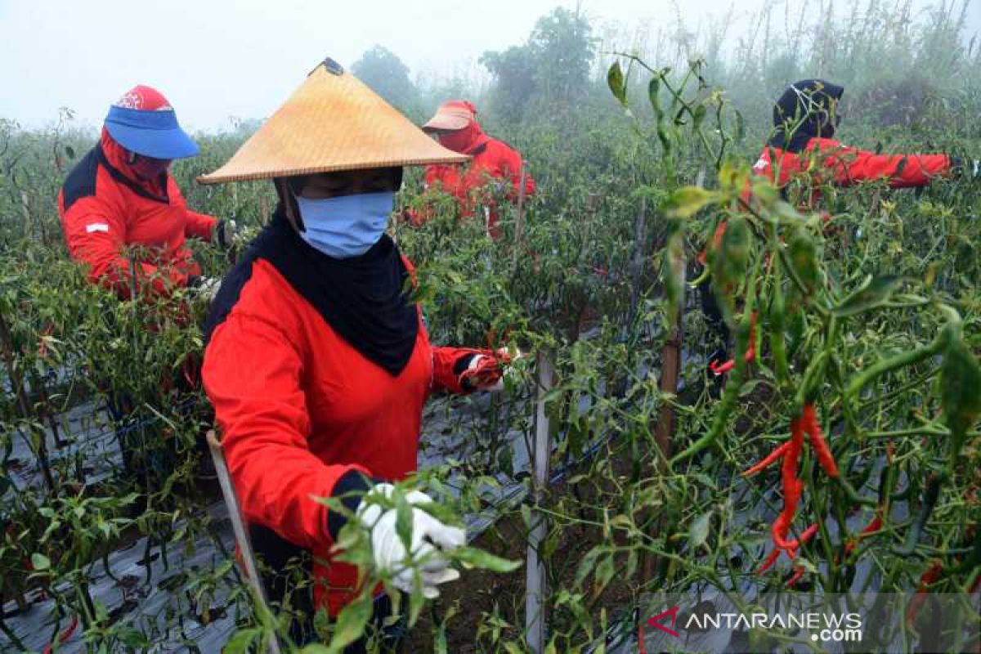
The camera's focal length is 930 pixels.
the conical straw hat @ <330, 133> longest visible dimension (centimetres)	45.1
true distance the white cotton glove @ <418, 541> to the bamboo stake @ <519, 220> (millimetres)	2134
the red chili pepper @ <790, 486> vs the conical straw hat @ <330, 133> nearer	red chili pepper
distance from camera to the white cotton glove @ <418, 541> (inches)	42.0
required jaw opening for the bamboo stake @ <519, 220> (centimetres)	3.3
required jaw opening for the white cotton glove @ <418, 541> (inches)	3.3
